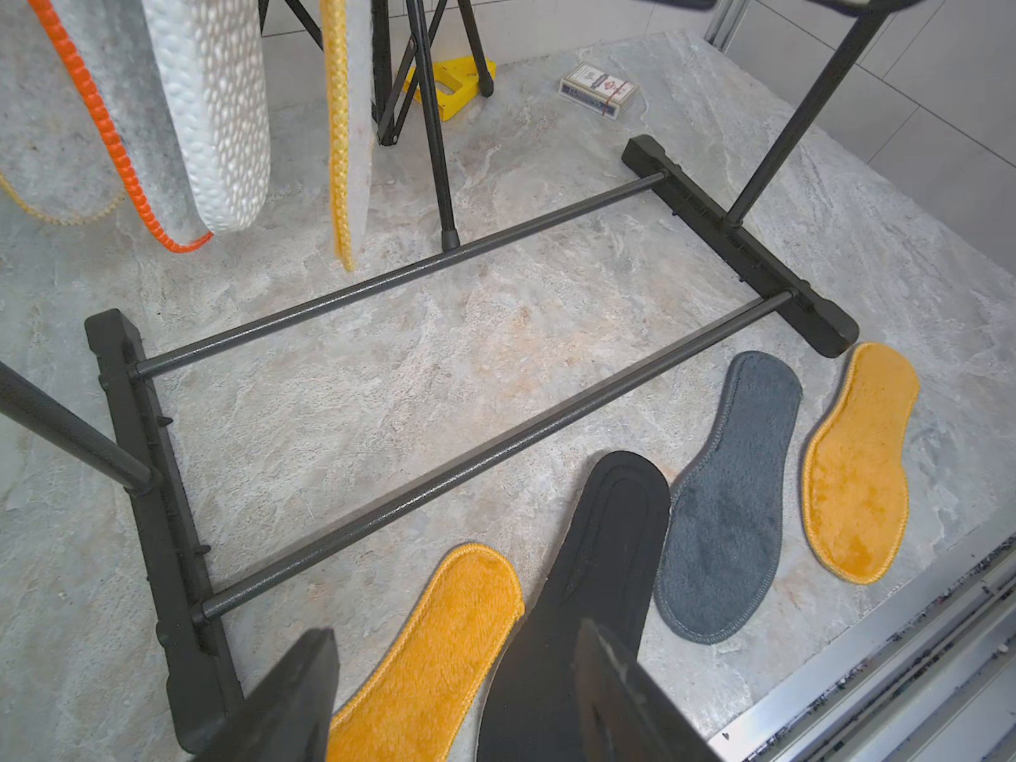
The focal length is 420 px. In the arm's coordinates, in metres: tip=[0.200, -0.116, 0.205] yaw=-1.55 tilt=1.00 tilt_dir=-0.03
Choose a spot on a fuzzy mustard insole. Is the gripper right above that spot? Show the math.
Fuzzy mustard insole: at (855, 485)
Spot straight below the gripper: (435, 655)
Error right in the image ~ 0.335 m
Error up in the image ~ 0.111 m
Image right, in the arm's axes = (cos(yaw), sin(yaw)) = (cos(-1.55), sin(-1.55)) = (0.021, -1.000)
Image up, in the arm's axes = (-sin(yaw), cos(yaw)) = (1.000, 0.021)
Move = error right * image right + error up * image up = 0.335 * (0.021, -1.000) + 0.111 * (1.000, 0.021) = (0.118, -0.333) m
New position = tip + move = (0.200, -0.116) + (0.118, -0.333) = (0.318, -0.449) m
Length of the move = sqrt(0.118**2 + (-0.333)**2) = 0.353 m
Lined up (within 0.02 m)? 0.353 >= 0.02, so no
